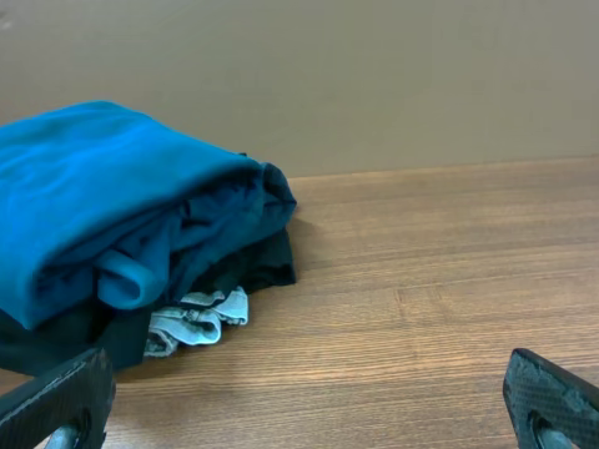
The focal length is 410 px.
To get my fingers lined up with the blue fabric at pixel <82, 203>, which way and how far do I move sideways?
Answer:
142 mm to the left.
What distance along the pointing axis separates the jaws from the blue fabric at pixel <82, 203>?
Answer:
Approx. 158 mm.
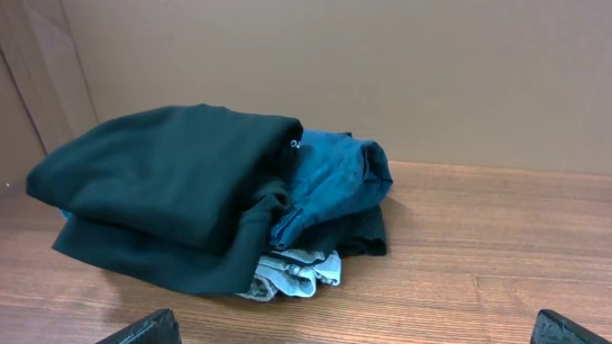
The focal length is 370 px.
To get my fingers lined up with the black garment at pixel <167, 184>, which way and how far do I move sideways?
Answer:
159 mm to the left.
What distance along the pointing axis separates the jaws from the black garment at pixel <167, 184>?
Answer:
Approx. 207 mm.
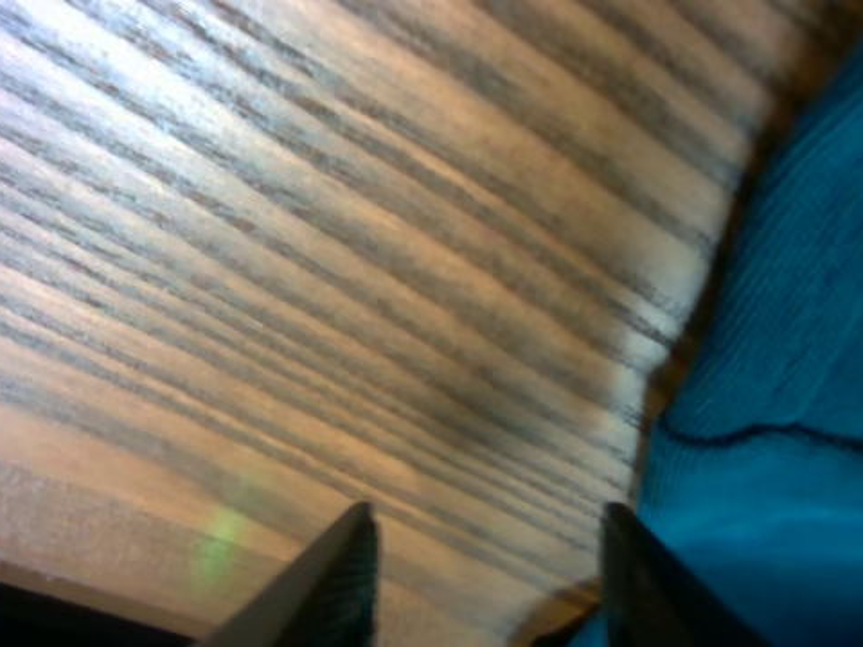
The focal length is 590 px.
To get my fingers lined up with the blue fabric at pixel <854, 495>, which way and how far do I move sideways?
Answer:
66 mm to the right.
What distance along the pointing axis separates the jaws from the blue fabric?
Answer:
Approx. 10 mm.
